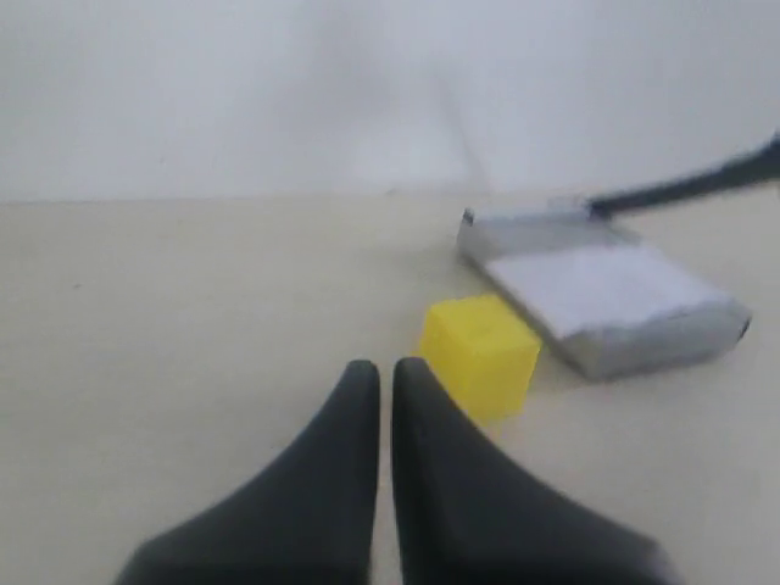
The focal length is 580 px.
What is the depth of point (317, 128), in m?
0.669
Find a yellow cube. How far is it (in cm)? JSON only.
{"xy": [480, 350], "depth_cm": 38.6}
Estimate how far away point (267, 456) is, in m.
0.359
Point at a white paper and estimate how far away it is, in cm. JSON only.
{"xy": [578, 289], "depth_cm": 52.7}
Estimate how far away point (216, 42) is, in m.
0.580
